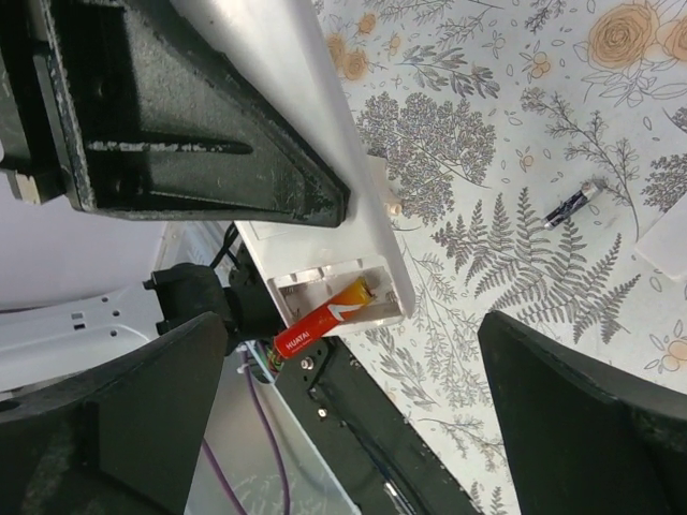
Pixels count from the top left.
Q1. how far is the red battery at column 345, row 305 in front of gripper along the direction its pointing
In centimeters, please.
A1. 2.1cm.

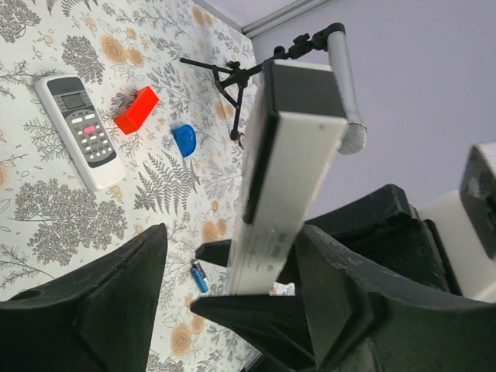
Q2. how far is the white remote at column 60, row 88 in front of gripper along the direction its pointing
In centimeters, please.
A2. 23.4cm.

